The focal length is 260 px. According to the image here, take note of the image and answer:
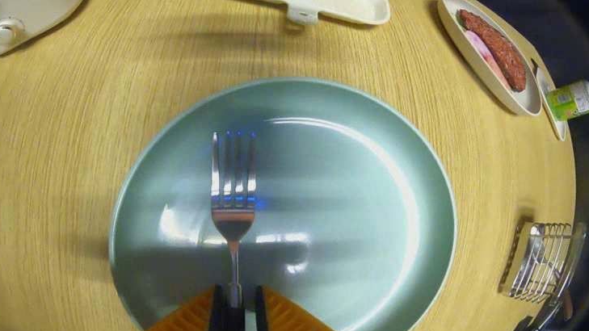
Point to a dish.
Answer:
[491, 53]

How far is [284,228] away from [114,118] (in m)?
0.14

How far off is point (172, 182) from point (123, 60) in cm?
11.8

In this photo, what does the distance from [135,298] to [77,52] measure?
22.1cm

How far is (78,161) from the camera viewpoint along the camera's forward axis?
0.444 ft

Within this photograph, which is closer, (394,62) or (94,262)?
(94,262)

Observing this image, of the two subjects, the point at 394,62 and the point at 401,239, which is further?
the point at 394,62

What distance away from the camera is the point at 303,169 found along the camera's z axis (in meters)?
0.16

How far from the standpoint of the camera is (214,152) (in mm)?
145

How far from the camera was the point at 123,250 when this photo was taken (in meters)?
0.11

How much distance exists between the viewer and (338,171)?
6.60 inches

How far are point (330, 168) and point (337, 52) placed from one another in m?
0.11

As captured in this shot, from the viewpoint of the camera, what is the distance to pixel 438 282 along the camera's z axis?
5.85 inches

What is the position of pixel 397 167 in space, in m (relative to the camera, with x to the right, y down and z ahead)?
(0.071, 0.000, 0.172)

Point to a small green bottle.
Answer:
(573, 99)

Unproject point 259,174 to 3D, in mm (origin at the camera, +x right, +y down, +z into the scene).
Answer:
(-20, 6, 156)

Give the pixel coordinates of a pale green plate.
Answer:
(364, 148)

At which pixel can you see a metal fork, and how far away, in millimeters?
(233,194), 143 millimeters

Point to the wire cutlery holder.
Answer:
(544, 261)

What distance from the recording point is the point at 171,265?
0.13m

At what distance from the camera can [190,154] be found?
142 mm

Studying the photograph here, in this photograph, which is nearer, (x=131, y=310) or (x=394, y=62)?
(x=131, y=310)
